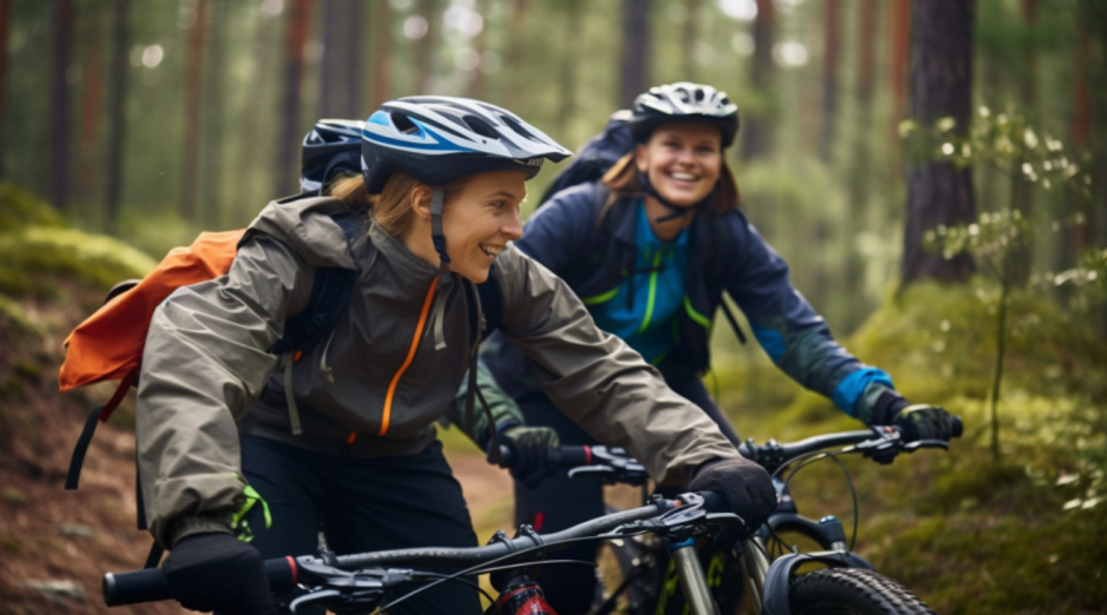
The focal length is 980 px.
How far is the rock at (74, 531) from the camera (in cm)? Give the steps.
Edge pixels: (59, 529), (93, 531)
Real span ≈ 24.3 cm
Apparent span = sqrt((93 - 59)^2 + (531 - 529)^2) = 34 px
Depth = focal length * real span / apparent span = 980 * 24.3 / 34 = 700.4 cm
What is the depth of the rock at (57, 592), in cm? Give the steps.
Edge pixels: (26, 586), (82, 587)
Real span ≈ 33.7 cm
Apparent span = sqrt((82 - 26)^2 + (587 - 586)^2) = 56 px
Depth = focal length * real span / apparent span = 980 * 33.7 / 56 = 589.8 cm
